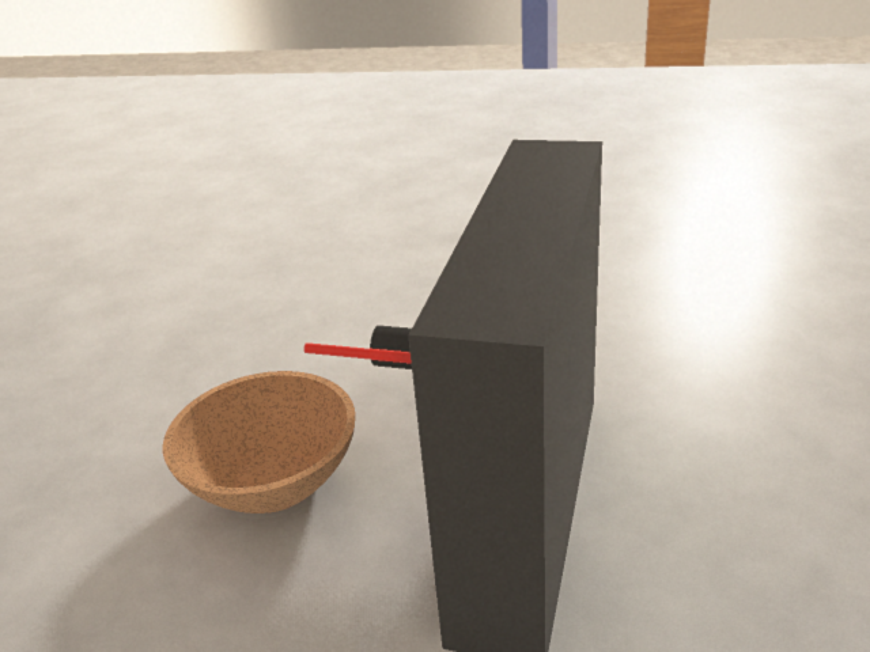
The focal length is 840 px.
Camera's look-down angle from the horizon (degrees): 32
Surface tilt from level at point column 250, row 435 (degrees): 49
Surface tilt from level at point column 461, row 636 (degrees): 90
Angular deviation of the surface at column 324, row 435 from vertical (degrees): 39
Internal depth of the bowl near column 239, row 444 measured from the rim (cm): 3.9
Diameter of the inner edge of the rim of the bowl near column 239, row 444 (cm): 9.5
